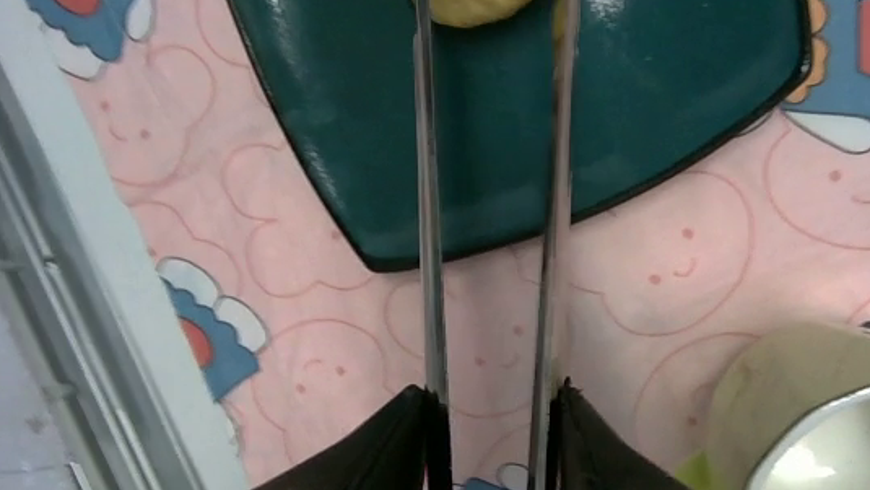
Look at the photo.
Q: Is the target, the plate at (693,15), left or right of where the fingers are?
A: Right.
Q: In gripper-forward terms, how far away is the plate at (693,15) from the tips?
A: About 12.7 cm.
